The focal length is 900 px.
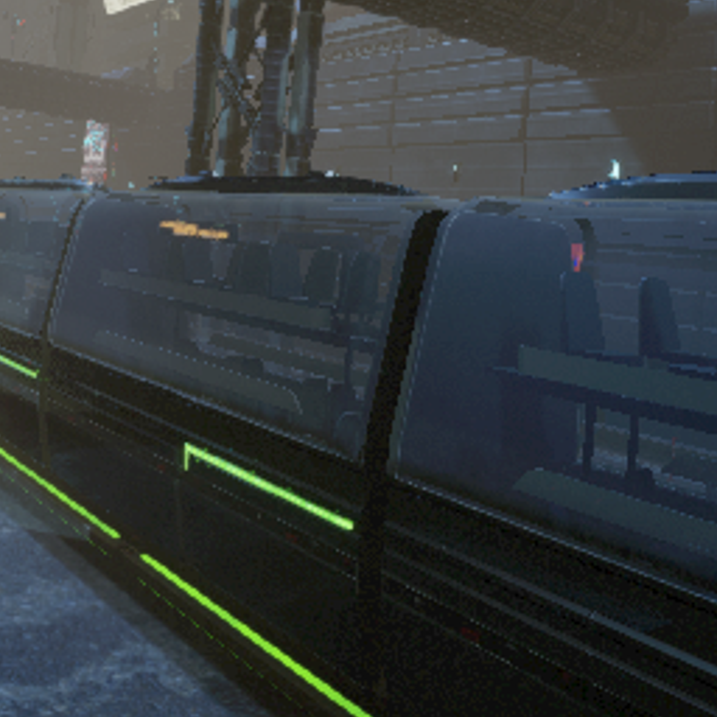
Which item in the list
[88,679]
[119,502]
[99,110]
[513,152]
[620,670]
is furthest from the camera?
[99,110]

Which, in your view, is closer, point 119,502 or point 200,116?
point 119,502

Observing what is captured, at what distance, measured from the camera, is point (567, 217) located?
2831 cm

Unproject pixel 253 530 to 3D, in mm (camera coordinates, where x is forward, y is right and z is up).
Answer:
(10786, -1284, -1935)

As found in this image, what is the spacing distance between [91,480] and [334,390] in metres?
4.56

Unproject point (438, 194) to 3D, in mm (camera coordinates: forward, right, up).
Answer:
(32257, 2698, 5935)

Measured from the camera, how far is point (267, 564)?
10673mm

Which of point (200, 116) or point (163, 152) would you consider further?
point (163, 152)

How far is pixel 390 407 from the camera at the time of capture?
9.45m

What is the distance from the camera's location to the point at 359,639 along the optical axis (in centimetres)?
964

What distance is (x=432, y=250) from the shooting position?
9.03m

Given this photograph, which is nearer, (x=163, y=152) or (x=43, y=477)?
(x=43, y=477)

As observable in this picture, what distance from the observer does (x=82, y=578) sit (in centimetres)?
1397

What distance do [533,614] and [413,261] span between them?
340cm

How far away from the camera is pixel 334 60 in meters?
36.8

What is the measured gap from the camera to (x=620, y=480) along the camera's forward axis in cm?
1031

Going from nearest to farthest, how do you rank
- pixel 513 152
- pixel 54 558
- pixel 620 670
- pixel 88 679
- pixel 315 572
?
pixel 620 670
pixel 315 572
pixel 88 679
pixel 54 558
pixel 513 152

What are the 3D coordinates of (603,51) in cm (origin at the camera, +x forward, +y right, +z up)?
(2451, 645, 832)

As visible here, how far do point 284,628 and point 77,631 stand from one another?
10.9 feet

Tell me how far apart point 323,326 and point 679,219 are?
60.1ft

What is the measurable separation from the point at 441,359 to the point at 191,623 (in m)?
6.24

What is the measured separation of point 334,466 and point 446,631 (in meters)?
1.91

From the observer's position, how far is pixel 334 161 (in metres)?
36.2
